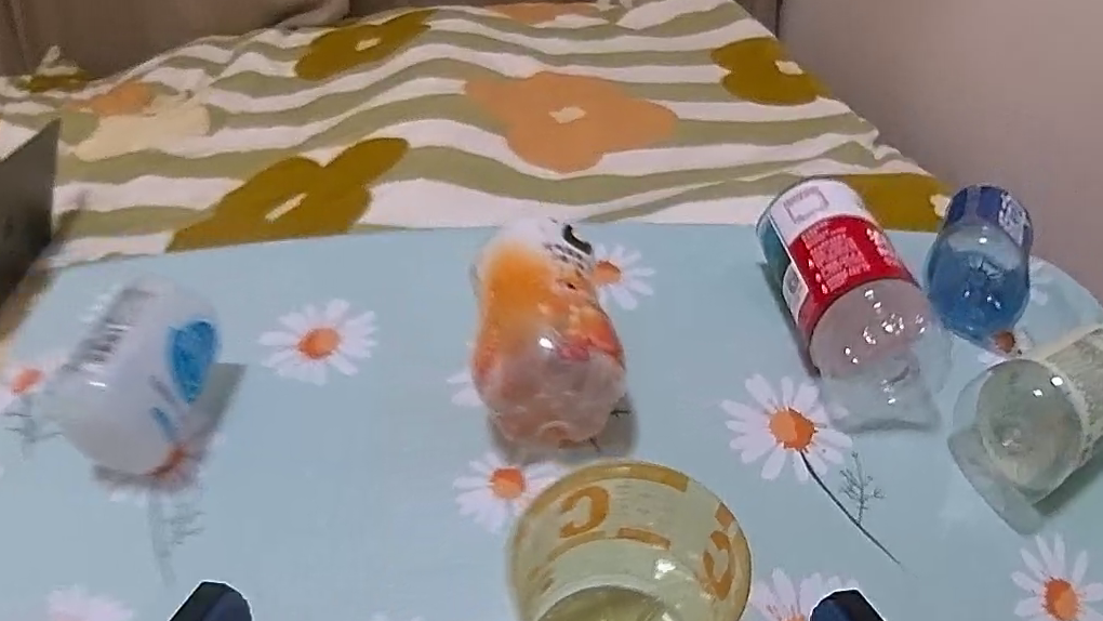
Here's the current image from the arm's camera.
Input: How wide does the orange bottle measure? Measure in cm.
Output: 5.5 cm.
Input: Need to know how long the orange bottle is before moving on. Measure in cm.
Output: 9.6 cm.
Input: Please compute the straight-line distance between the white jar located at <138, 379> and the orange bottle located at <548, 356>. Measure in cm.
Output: 16.8 cm.
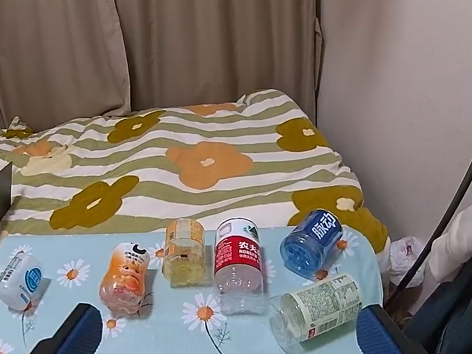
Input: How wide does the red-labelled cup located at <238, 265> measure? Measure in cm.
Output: 6.1 cm.
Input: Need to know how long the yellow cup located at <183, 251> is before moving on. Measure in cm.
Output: 9.8 cm.
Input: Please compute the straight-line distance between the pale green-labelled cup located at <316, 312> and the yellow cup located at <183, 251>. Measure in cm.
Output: 18.8 cm.
